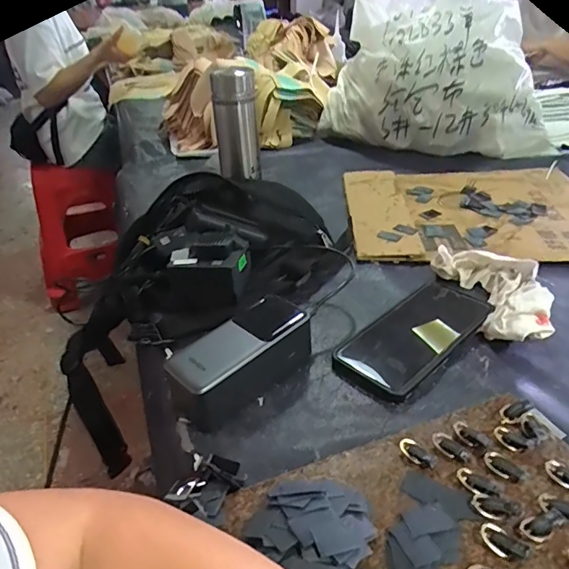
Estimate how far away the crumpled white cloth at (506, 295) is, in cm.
46.9
